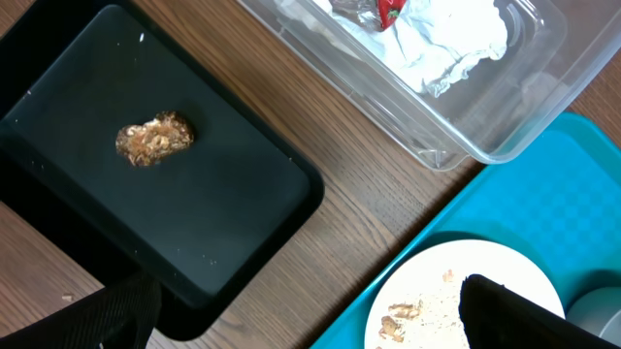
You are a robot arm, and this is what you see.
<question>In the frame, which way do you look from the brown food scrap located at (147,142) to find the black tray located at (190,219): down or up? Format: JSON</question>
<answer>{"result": "down"}</answer>
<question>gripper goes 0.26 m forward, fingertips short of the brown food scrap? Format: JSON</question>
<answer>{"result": false}</answer>
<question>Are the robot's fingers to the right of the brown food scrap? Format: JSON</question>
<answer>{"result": true}</answer>
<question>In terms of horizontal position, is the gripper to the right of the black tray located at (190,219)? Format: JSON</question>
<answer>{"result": true}</answer>
